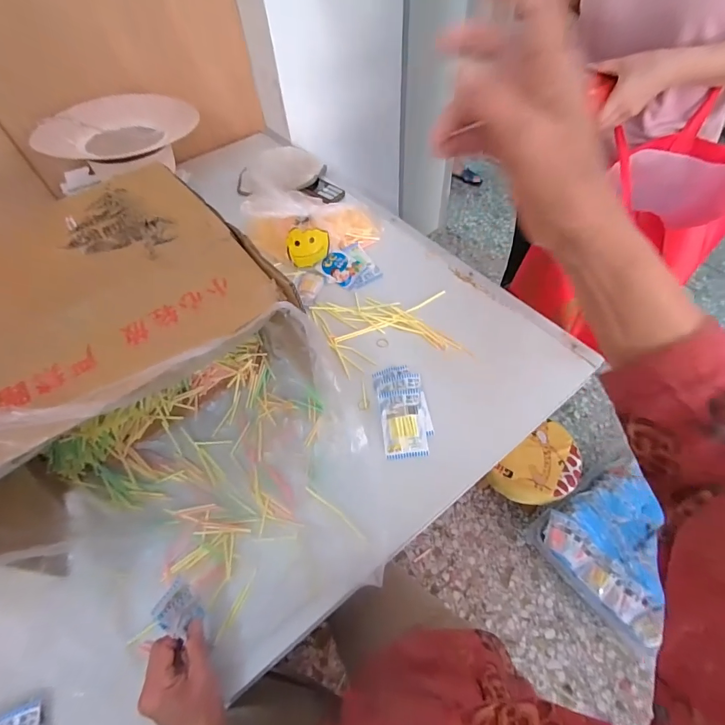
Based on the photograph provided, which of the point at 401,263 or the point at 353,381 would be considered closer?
the point at 353,381

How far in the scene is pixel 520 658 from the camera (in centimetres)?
95.5

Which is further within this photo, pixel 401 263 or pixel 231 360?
pixel 401 263

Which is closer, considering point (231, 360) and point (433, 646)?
point (433, 646)

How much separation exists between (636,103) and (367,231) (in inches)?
19.49

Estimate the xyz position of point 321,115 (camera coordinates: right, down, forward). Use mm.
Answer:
(-121, -732, 1157)

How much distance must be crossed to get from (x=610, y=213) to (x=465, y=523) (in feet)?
3.554

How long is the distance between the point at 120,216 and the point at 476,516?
3.658 feet

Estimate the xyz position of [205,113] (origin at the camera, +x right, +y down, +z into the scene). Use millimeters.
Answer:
(-454, -720, 1131)

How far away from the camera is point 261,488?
56.1cm

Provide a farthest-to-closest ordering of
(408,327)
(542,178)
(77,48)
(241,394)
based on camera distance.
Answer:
(77,48) → (408,327) → (241,394) → (542,178)

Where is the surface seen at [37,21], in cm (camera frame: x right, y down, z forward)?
(-72.1, -75.7, 86.7)

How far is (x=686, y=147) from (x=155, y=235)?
0.906 metres

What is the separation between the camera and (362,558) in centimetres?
50.3

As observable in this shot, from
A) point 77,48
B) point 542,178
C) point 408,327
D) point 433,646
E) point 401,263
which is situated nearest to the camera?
point 542,178

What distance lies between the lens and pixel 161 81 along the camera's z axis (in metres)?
1.051

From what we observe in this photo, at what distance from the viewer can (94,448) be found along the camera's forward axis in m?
0.577

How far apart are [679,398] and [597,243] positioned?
4.58 inches

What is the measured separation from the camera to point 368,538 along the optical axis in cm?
51.3

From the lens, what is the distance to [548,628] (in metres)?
0.985

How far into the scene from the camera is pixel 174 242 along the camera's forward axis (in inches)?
18.69

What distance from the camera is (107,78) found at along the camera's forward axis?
100.0cm

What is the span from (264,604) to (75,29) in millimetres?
1288
